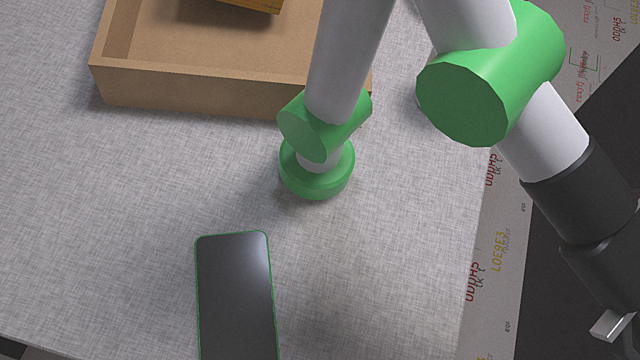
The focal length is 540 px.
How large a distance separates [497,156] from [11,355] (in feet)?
4.042

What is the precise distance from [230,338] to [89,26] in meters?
0.430

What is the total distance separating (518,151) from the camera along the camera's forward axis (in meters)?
0.335

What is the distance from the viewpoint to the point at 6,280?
0.536m

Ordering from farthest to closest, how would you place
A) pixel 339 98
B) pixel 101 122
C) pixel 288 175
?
pixel 101 122
pixel 288 175
pixel 339 98

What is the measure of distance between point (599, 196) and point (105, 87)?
1.649ft

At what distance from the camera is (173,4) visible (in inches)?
27.76

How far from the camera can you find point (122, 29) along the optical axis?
635mm

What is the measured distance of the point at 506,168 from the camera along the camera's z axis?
145.1 centimetres

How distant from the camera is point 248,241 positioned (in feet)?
1.865

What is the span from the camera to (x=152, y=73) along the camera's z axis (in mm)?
575

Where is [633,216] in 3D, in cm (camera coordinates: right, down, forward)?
(19.6, 2.3, 34.0)

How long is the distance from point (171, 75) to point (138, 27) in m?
0.152

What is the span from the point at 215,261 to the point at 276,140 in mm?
161

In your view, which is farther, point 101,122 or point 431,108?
point 101,122

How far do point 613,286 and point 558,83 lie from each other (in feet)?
4.577

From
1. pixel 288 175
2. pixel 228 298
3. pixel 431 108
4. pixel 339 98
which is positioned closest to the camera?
pixel 431 108

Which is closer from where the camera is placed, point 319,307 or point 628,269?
point 628,269

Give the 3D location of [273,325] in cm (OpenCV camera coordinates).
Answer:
(-4.6, 14.2, 53.3)

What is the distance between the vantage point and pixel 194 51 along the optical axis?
676mm

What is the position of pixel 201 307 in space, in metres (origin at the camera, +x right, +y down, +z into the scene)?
(-0.116, 0.125, 0.534)

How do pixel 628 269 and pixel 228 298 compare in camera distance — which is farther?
pixel 228 298

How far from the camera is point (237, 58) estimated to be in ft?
2.220
